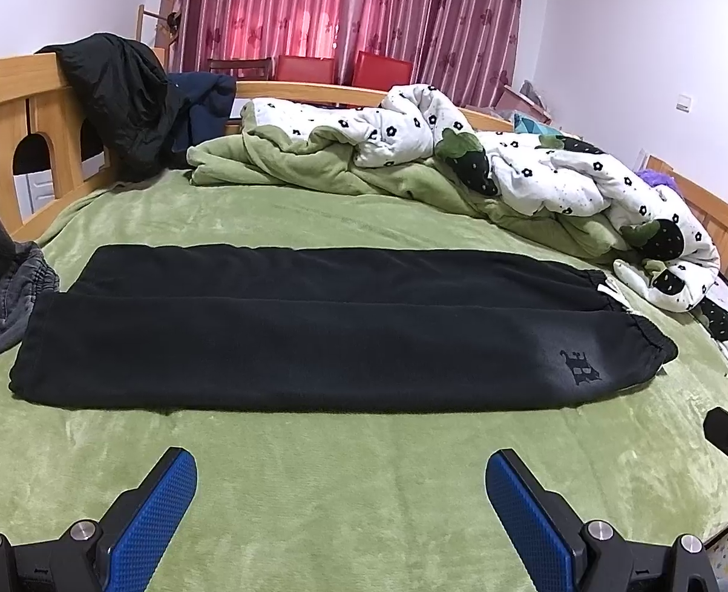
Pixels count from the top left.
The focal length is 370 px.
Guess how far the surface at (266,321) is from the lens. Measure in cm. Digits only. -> 38.9
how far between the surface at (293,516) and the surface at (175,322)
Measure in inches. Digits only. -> 9.4
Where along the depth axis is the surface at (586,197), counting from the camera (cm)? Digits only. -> 77.7
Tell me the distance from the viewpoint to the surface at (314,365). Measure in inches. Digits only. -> 14.1
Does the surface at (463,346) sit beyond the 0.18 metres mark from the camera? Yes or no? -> Yes
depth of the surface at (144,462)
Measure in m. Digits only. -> 0.243
